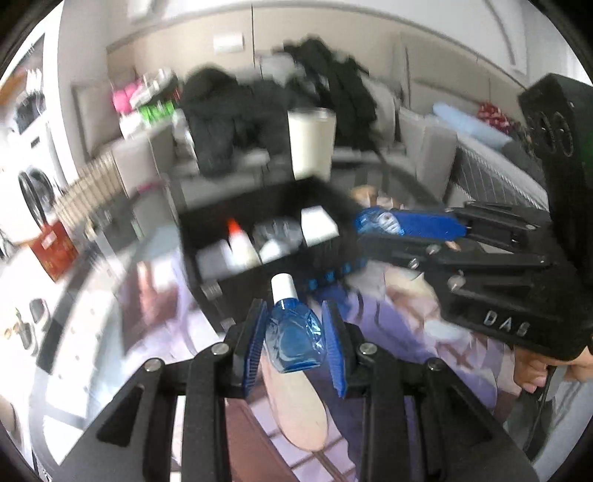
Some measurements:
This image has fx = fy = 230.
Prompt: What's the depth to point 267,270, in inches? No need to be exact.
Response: 7 inches

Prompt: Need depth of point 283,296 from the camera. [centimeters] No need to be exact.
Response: 13 centimeters

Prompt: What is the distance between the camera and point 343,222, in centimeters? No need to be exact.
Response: 24 centimeters

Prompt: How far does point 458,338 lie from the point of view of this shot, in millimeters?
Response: 176 millimeters

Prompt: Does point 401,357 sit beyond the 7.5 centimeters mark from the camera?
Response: yes

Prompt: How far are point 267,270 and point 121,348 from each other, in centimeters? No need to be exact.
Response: 18 centimeters

